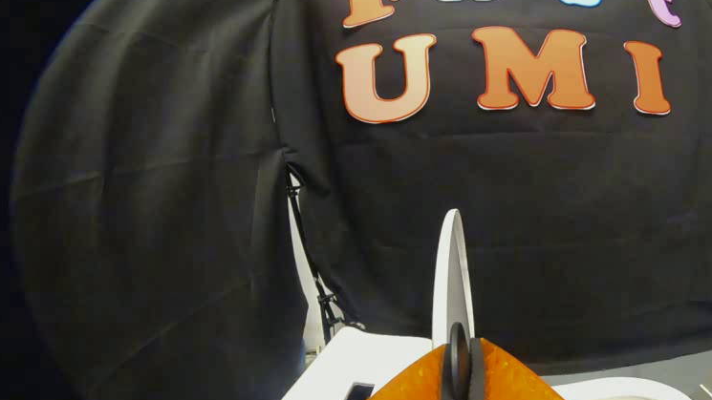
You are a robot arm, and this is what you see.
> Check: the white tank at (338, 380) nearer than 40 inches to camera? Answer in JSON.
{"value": true}
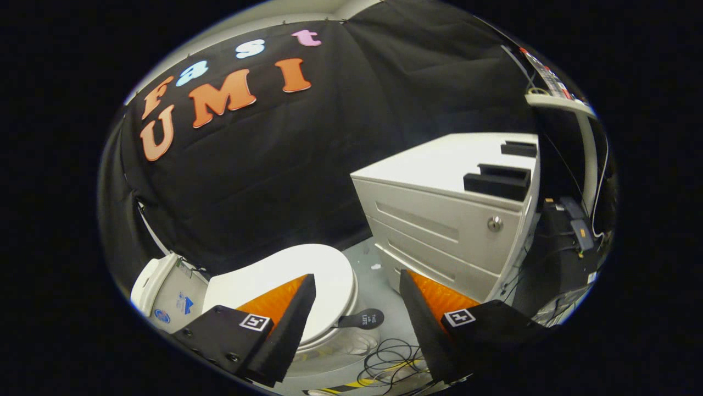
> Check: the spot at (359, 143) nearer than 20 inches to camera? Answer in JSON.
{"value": false}
